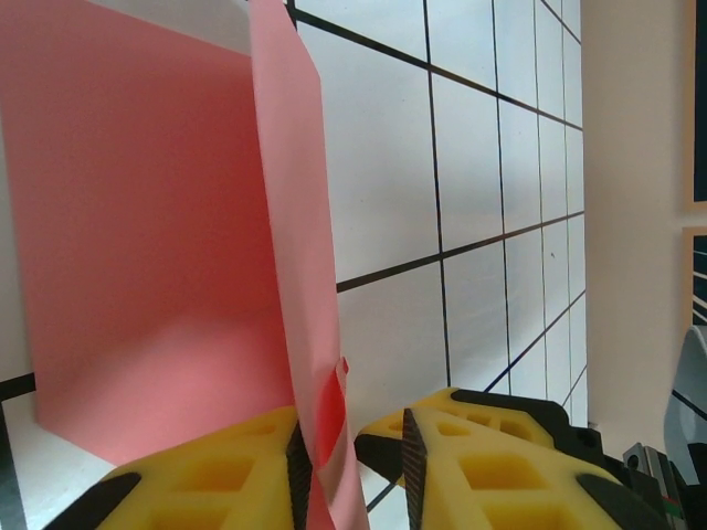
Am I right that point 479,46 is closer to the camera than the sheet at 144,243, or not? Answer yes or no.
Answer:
No
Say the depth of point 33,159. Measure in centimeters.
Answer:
9.3 centimeters
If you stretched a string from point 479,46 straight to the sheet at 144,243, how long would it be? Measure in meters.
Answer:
0.256 meters
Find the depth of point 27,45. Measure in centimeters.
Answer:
9.2 centimeters
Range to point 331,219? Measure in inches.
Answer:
6.6 inches
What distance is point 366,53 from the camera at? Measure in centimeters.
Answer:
18.5 centimeters
